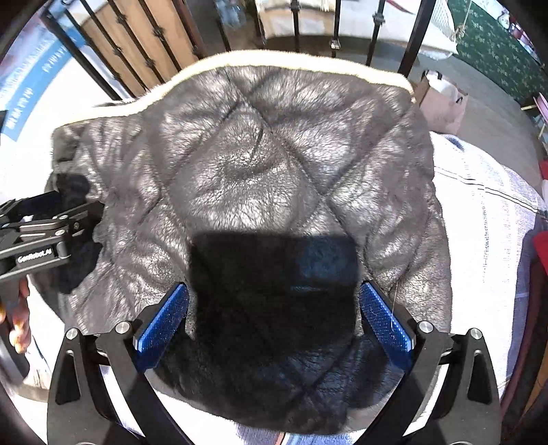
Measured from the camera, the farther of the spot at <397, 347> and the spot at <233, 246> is the spot at <233, 246>.
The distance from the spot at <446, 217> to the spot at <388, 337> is twenty-two centimetres.
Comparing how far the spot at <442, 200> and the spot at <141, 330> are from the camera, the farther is the spot at <442, 200>.
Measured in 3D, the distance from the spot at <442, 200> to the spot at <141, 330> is thirty-two centimetres.
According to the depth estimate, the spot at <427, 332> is six centimetres from the camera.
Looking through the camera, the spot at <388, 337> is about eight centimetres away.
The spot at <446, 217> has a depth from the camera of twenty centimetres.
